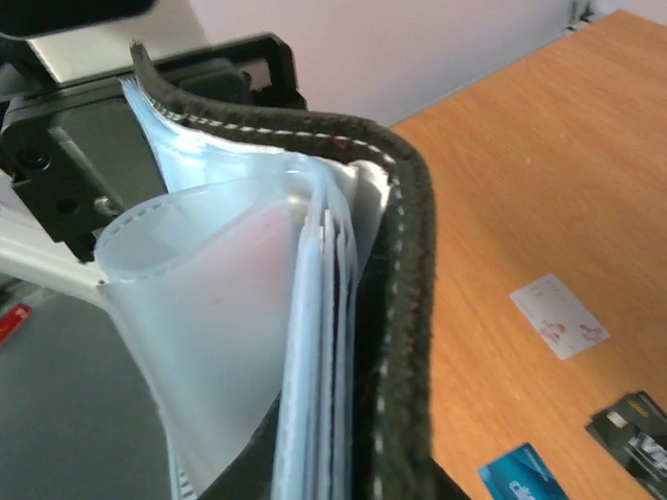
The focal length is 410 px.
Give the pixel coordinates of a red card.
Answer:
(255,245)

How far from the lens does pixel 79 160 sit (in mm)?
110

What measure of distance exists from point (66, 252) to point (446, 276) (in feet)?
1.321

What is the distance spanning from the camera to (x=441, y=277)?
1.612ft

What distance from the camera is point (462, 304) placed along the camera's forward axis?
462mm

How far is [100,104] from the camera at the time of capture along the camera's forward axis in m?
0.113

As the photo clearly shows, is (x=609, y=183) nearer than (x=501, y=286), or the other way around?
(x=501, y=286)

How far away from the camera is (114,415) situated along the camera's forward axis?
1.733ft

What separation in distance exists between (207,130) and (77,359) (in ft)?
2.156

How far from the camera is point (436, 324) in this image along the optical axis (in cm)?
46.0

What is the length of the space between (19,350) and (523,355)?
75.3 cm

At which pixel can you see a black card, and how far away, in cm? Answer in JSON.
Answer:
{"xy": [636, 429], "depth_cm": 34.4}

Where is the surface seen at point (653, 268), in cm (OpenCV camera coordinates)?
(33.2, 2.2, 41.5)

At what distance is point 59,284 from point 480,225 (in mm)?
466

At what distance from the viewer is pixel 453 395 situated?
1.342ft

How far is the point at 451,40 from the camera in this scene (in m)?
0.695

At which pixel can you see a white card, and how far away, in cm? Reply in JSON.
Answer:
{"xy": [560, 315], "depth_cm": 41.9}

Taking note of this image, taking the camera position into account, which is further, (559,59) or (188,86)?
(559,59)

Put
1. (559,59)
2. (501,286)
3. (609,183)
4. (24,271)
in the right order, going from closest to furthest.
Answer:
(24,271) → (501,286) → (609,183) → (559,59)

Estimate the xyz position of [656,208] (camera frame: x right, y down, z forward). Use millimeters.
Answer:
(362, -42, 451)
